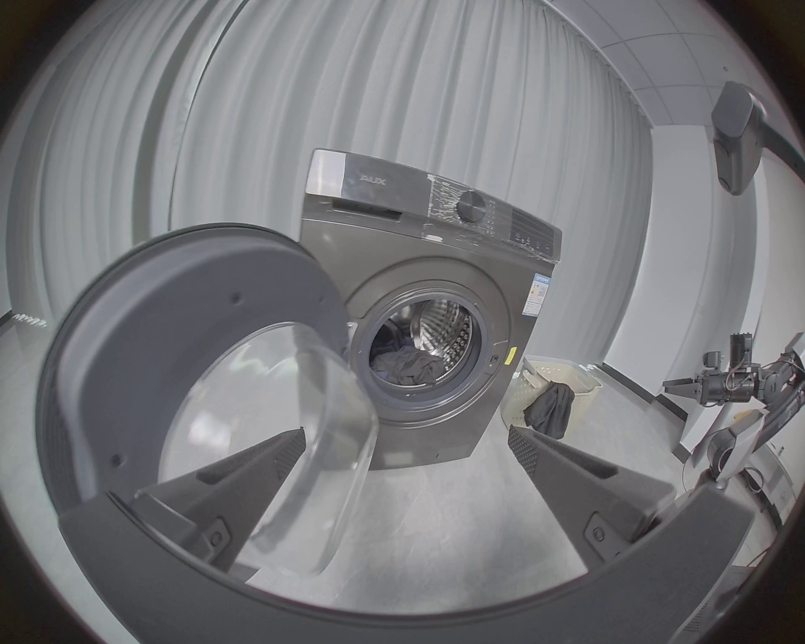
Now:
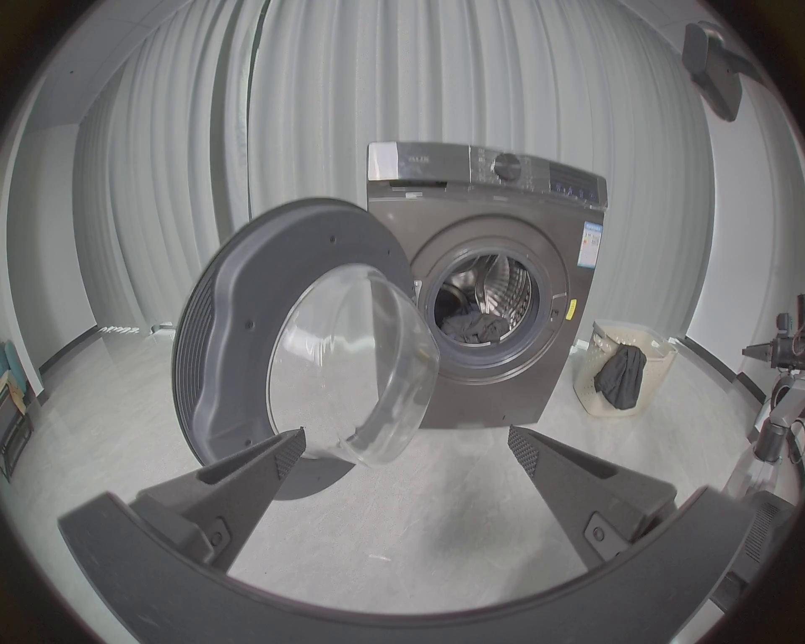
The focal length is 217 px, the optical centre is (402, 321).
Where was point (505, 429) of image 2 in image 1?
[437, 465]
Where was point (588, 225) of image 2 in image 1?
[537, 277]
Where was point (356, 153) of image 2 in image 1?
[301, 155]
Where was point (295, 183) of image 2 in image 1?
[225, 175]
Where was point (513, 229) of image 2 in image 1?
[464, 274]
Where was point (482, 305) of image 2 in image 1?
[416, 339]
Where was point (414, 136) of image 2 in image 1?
[367, 151]
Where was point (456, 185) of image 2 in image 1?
[411, 219]
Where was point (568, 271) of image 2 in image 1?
[513, 320]
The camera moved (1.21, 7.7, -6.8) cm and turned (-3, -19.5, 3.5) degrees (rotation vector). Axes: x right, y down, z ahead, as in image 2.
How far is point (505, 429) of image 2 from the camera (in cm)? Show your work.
Same point in image 1: (437, 465)
Lens distortion: too large to triangulate
Depth by eye ≈ 71.3 cm
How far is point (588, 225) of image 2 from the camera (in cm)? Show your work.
Same point in image 1: (537, 277)
Lens distortion: too large to triangulate
Depth by eye ≈ 40.7 cm
